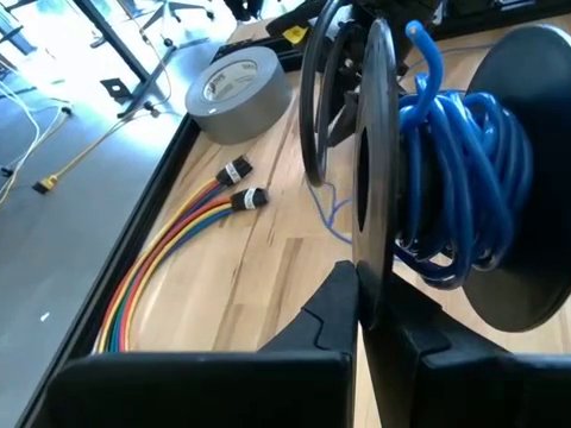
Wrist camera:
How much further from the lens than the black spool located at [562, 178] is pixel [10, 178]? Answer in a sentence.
The front-to-back separation from the black spool located at [562, 178] back to pixel [10, 178] is 2.73 metres.
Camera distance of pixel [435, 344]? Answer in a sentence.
Along the camera's viewing axis, pixel [435, 344] is 0.06 metres out.
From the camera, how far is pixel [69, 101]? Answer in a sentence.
The scene depth at pixel [69, 101] is 3.31 metres.
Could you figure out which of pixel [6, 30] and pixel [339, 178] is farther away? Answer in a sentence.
In this photo, of pixel [6, 30] and pixel [339, 178], the more distant one is pixel [6, 30].
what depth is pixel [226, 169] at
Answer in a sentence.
Pixel [226, 169] has a depth from the camera of 0.45 metres.
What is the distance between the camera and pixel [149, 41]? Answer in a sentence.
The range from the camera to pixel [149, 41] is 3.25 metres.
